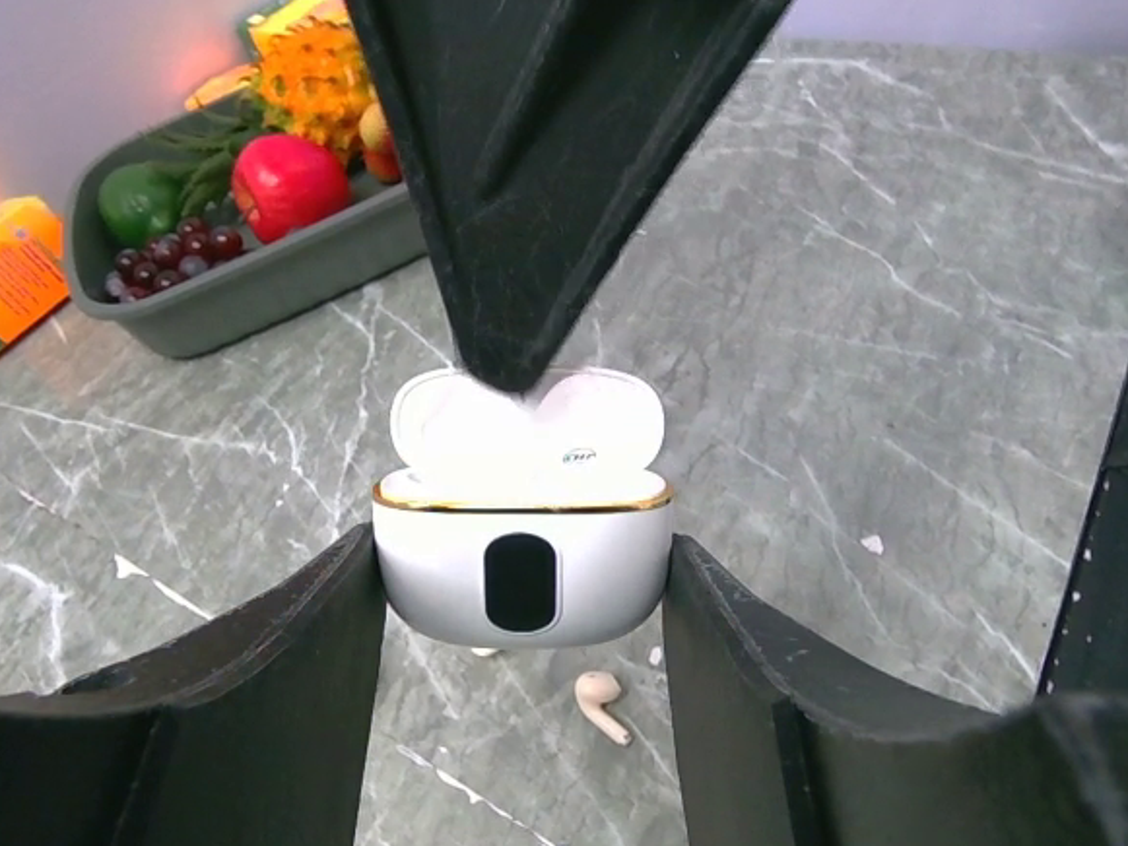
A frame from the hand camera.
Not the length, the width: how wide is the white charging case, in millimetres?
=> About 51 mm
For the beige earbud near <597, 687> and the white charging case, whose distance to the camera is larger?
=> The beige earbud
